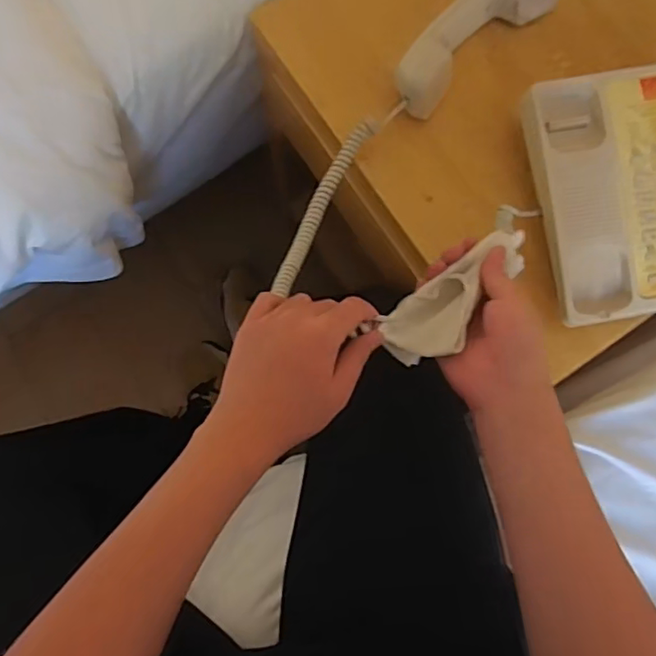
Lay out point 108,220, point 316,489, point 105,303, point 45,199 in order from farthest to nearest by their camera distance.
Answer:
point 105,303 > point 108,220 > point 45,199 > point 316,489

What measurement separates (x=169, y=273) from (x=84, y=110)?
23.58 inches

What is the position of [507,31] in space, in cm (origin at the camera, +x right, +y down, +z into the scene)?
(19.2, -31.3, 63.7)

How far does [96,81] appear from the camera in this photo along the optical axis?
2.007ft

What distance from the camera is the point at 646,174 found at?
1.788ft

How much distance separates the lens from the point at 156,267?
1.179 m

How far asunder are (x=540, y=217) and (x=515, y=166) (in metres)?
0.064

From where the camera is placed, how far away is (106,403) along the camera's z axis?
1.179 meters

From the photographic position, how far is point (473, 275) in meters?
0.463

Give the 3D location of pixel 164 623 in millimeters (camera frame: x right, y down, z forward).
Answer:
(-98, 178, 352)

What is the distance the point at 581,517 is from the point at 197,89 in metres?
0.593

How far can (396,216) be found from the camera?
23.26 inches

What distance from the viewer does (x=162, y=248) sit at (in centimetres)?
117.3

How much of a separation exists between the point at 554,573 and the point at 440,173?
0.396 meters

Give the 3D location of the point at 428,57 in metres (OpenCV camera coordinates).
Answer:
(0.098, -0.259, 0.578)

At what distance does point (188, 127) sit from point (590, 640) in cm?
66.7

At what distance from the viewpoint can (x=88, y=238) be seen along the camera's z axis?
648 mm

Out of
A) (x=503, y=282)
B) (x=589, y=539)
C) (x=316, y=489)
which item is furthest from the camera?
(x=316, y=489)

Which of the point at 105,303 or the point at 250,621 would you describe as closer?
the point at 250,621

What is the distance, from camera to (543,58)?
2.115ft

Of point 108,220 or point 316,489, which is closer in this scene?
point 316,489

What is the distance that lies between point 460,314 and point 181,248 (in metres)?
0.837

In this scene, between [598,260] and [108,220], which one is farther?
[108,220]
